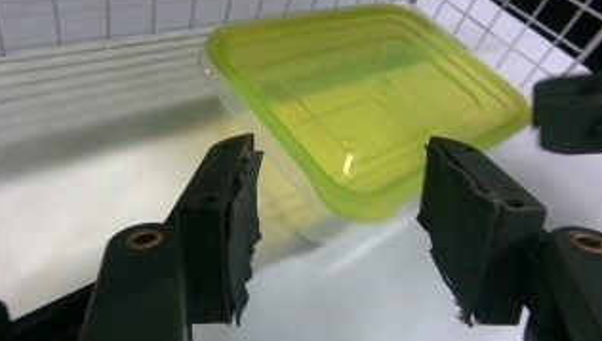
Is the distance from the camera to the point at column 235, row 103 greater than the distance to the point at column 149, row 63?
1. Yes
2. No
2.
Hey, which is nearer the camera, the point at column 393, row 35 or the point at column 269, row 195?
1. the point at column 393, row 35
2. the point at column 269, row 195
2.
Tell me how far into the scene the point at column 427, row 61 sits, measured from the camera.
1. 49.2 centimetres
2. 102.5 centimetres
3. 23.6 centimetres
3.
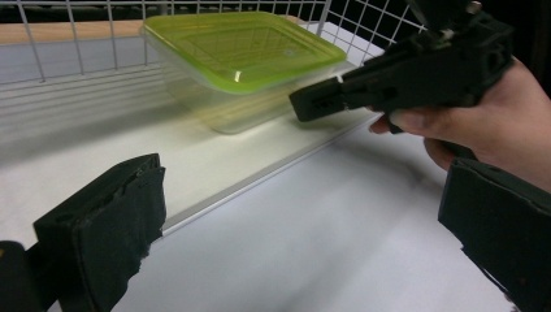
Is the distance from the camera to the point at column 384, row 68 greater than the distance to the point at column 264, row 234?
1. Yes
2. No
1.
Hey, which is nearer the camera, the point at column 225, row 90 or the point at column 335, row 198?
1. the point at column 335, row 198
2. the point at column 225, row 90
2.
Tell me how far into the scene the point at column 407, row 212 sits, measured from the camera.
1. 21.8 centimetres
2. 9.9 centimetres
1.
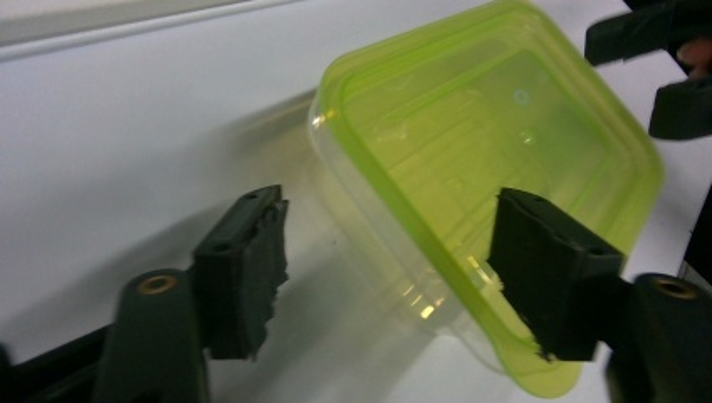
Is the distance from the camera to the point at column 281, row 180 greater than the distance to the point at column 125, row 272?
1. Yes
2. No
1.
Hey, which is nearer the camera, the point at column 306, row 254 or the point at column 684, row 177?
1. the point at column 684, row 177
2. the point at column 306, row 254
2.
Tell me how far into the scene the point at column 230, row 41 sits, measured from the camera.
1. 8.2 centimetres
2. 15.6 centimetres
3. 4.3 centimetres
2.
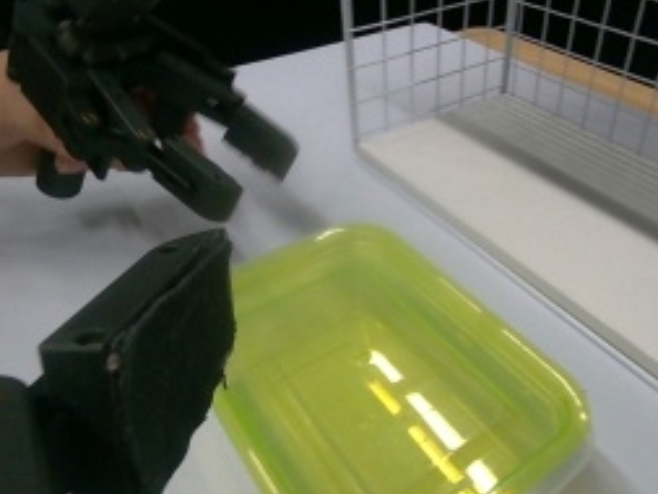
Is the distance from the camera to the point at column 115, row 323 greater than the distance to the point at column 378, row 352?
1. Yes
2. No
2.
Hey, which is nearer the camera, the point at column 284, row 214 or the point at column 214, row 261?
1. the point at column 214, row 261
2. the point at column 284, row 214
1.
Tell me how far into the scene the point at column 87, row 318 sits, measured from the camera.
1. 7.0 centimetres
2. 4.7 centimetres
1.
